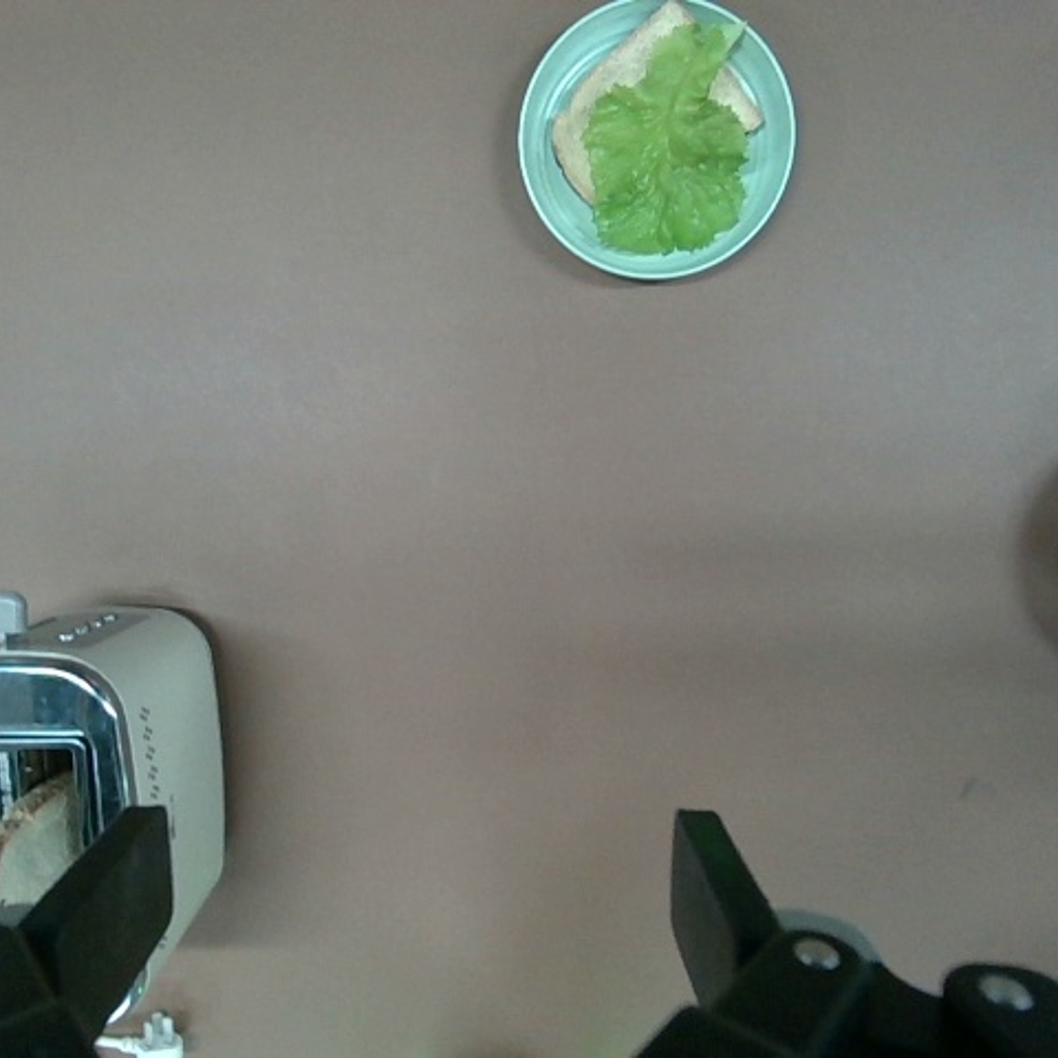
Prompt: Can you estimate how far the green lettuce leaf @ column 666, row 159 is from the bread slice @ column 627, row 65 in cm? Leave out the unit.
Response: 7.3

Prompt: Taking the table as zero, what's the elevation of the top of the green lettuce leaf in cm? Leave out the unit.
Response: 3.7

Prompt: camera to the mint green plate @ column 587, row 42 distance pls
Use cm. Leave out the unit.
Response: 61.6

